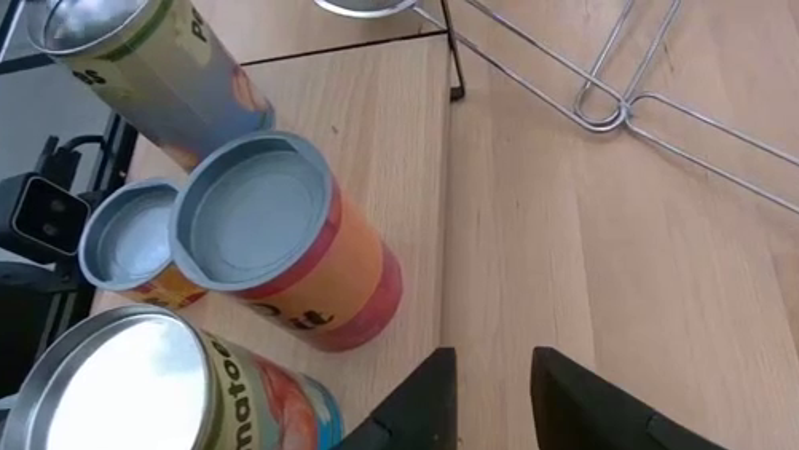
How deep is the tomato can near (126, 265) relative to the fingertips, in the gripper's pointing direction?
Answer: 15.2 cm
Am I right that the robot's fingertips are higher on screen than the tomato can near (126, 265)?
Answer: No
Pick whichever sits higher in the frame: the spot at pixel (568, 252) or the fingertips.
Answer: The spot at pixel (568, 252)
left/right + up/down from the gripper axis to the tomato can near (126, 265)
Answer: Left 17.7 cm, down 2.6 cm
